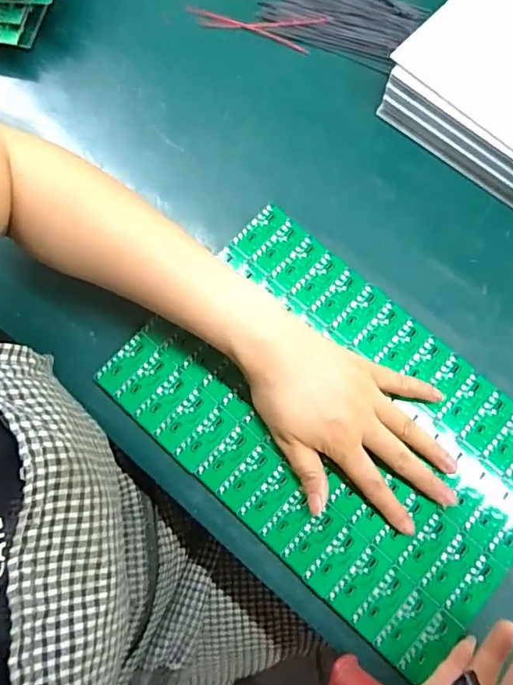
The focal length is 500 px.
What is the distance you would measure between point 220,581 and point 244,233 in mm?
299

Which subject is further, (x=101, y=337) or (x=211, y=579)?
(x=211, y=579)

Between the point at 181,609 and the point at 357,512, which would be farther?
the point at 181,609

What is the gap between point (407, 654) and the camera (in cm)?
31.8

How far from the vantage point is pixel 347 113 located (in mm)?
429

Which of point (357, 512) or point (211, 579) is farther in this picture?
point (211, 579)

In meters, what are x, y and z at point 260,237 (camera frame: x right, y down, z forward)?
(0.003, -0.081, 0.396)

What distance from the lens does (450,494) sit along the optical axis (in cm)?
33.6

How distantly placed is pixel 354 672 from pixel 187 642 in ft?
0.541

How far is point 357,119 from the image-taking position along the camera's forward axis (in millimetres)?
428

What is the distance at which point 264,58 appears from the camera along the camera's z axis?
443mm

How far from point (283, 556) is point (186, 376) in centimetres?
14.2

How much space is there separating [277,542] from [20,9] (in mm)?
461

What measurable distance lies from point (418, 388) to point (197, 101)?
0.297 meters

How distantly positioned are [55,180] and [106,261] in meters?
0.057

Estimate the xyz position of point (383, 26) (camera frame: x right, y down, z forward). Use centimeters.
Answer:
(10.9, -26.8, 44.3)

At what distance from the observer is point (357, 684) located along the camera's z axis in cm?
30.0

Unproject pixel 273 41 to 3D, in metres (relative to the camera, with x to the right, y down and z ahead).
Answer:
(0.015, -0.258, 0.447)

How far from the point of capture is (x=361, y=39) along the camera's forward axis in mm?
443

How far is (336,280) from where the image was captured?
0.386 m

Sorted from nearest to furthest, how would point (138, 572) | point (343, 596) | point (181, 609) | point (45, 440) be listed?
point (45, 440)
point (343, 596)
point (138, 572)
point (181, 609)

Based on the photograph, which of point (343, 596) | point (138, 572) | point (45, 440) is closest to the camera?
point (45, 440)

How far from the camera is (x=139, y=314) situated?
0.380 metres
